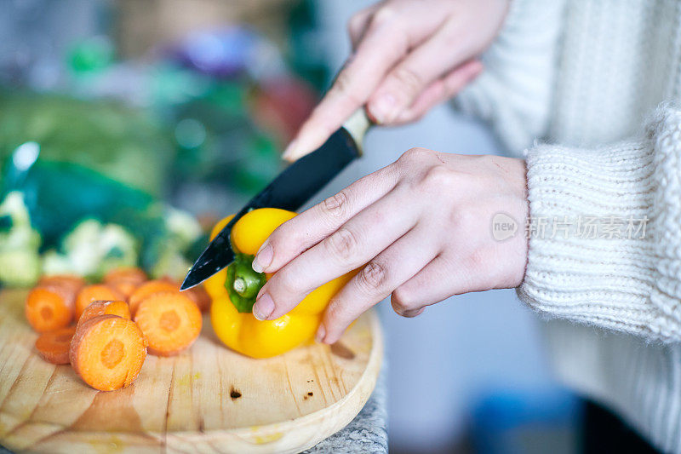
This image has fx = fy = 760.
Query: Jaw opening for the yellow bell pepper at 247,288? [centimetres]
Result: 8.0 cm
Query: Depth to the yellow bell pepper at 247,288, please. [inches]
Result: 17.1 in
